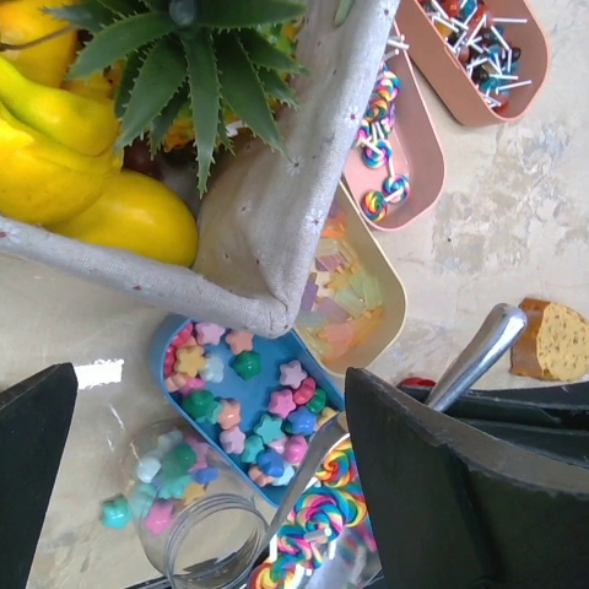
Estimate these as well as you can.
### Scanning the photo from top to bottom, which of the pink star candy located at (293, 374) or the pineapple located at (209, 64) would you reach first?
The pineapple

### Were the pink star candy located at (293, 374) dragged directly away from the gripper, would it drift right or left in this view?
Right

### Is a small rightward camera yaw a good way to centre the pink tray located at (419, 158)?
Yes

### If a torch held at the camera lights two identical objects, which ends up lit more strongly, the pineapple located at (209, 64) or the pink star candy located at (293, 374)?
The pineapple

